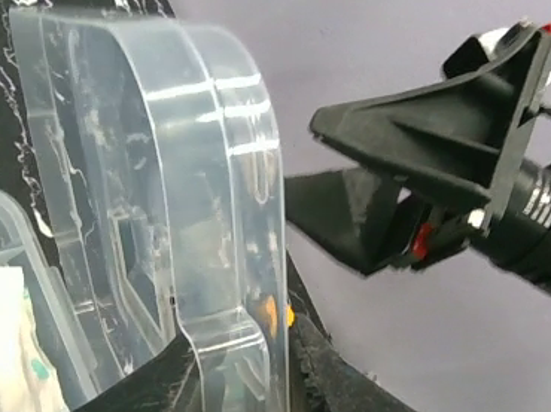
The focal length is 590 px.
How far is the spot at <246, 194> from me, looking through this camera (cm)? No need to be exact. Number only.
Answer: 12
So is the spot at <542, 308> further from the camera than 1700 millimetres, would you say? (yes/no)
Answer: No.
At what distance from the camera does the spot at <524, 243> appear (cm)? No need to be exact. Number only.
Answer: 30
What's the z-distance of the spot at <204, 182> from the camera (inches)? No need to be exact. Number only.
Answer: 5
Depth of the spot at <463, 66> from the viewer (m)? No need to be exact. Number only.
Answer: 0.36
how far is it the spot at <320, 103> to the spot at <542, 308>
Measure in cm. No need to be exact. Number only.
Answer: 37
